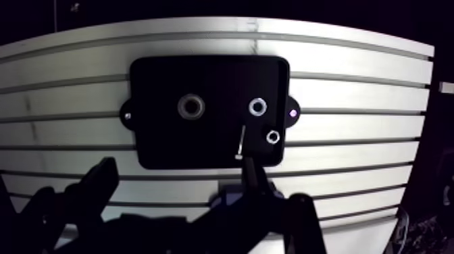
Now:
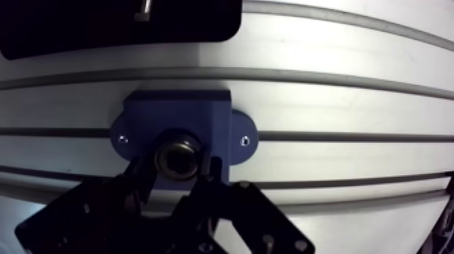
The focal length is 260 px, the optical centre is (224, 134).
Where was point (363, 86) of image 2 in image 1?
[338, 172]
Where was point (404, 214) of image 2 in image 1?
[367, 232]
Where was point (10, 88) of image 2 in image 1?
[135, 180]
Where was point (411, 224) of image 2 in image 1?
[373, 237]
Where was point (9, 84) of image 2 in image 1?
[134, 177]
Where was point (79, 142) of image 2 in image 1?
[187, 209]
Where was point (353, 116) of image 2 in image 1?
[332, 186]
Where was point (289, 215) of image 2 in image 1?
hidden
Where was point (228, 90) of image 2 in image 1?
[273, 183]
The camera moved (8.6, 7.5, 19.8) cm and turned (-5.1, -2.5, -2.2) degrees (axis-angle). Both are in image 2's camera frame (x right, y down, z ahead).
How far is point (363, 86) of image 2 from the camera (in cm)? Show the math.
In image 1: (338, 172)
Lens distortion: too large to triangulate
Depth ≈ 19.1 cm
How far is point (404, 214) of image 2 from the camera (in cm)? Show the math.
In image 1: (367, 232)
Lens distortion: too large to triangulate
Depth ≈ 24.1 cm
